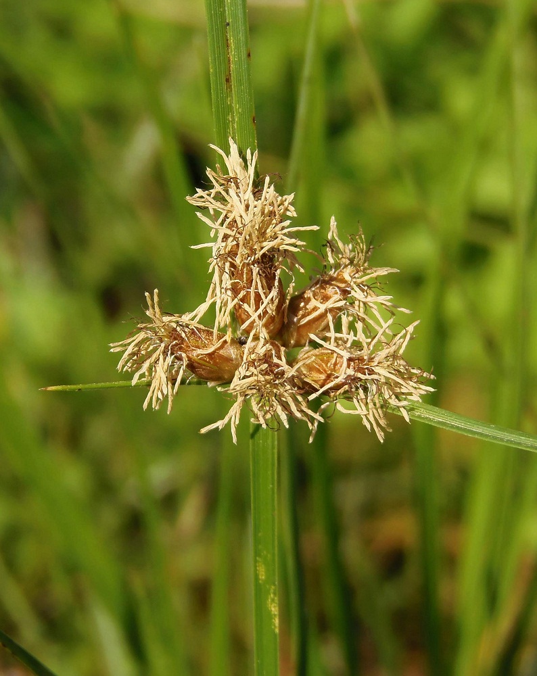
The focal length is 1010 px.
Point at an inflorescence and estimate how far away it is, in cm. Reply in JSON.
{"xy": [276, 318], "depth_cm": 11.0}
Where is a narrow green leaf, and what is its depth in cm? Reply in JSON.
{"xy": [109, 386], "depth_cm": 9.8}
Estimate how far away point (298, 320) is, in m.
0.113
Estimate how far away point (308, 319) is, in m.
0.110
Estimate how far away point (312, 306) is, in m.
0.112
